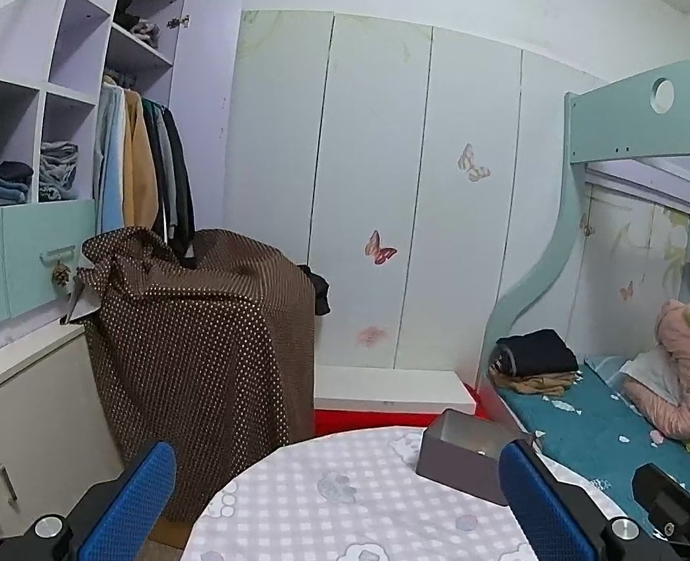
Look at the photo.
- Work out whether point x=348, y=384 or point x=122, y=124 is the more distant one.
- Point x=348, y=384.
- Give me the depth of point x=567, y=171.
- Around 151 centimeters.
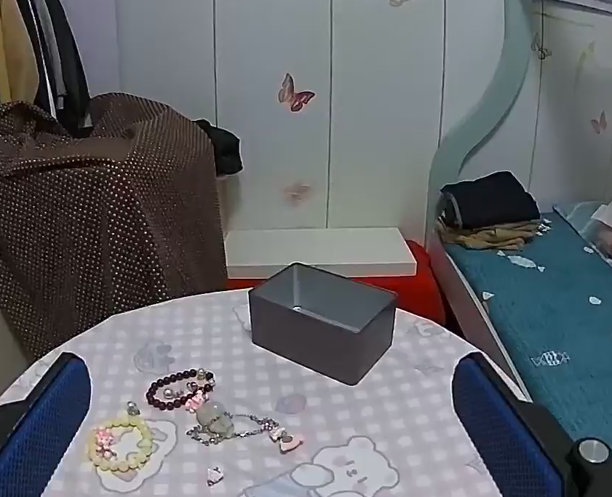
- Work out whether point x=424, y=290 or point x=129, y=133 is the more distant one.
- Point x=424, y=290.
- Give me the depth of point x=433, y=53.
- Around 142 centimeters.
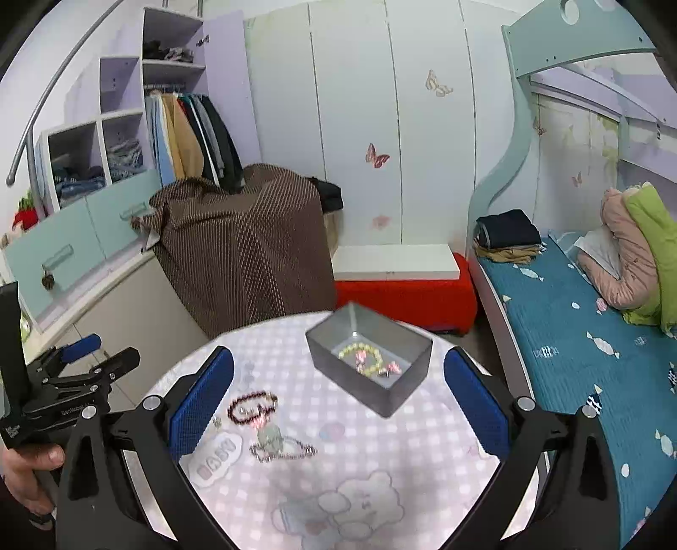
- Work out whether point x=244, y=139 or point x=168, y=308 is the more distant one.
- Point x=244, y=139.
- Give me the depth of point x=295, y=166.
- Around 132 centimeters.
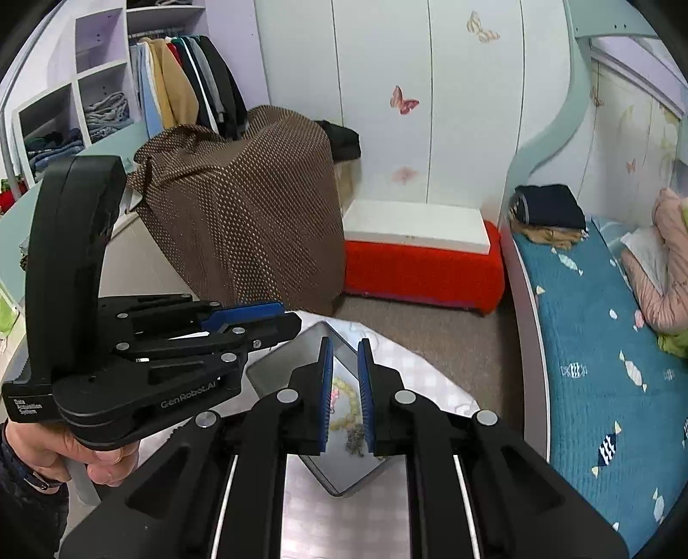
- Work out whether point x=228, y=381 or point x=446, y=409 is the more distant one.
- Point x=446, y=409.
- Give me the depth of point x=327, y=269.
- Around 98 centimeters.
